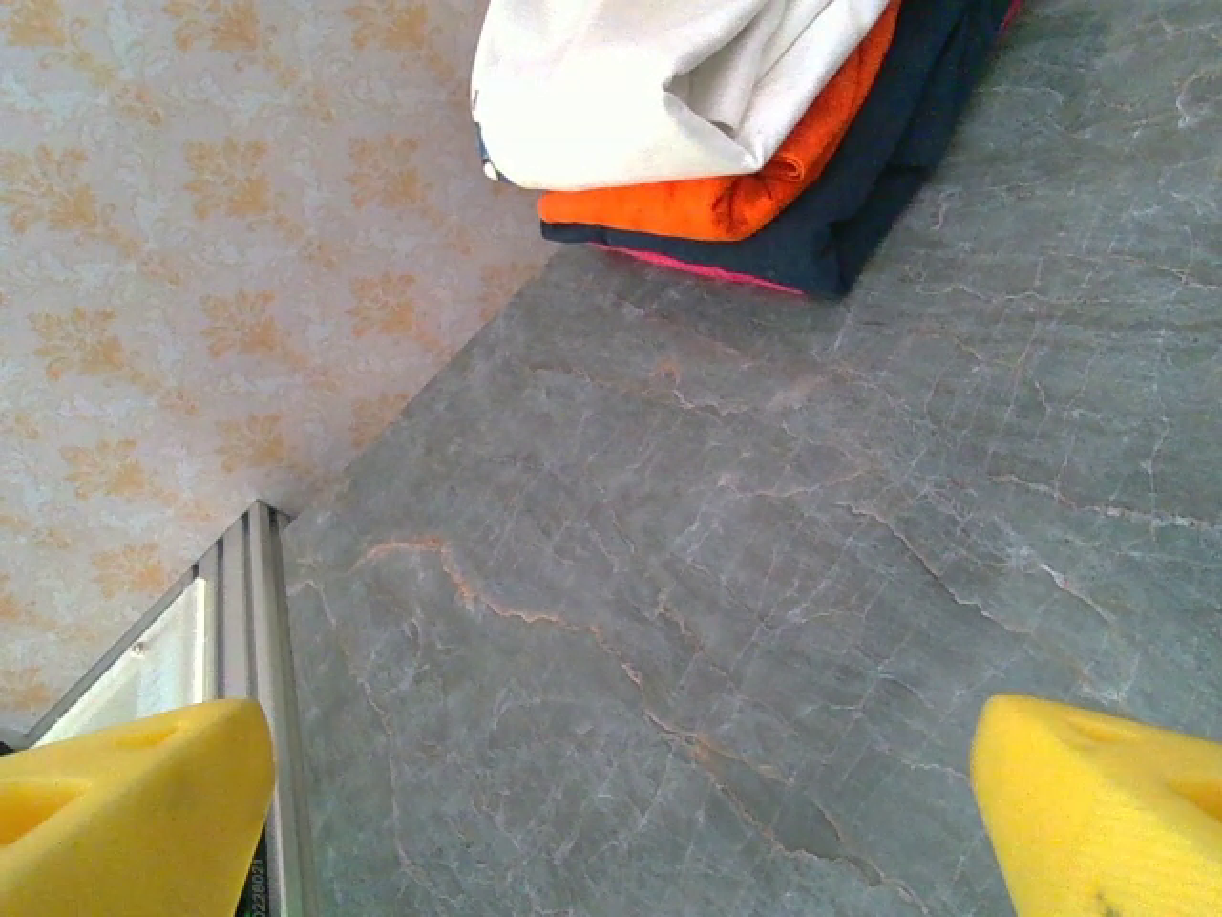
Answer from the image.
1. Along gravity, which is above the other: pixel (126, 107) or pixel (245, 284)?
pixel (126, 107)
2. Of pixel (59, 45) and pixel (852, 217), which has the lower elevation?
pixel (852, 217)
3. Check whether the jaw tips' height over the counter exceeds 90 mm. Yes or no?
Yes
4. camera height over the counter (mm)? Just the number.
233
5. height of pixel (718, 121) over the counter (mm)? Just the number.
96
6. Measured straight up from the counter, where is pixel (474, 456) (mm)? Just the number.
0
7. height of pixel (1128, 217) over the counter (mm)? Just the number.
0
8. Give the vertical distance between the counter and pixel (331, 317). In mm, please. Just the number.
55
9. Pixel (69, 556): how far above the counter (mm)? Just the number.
75
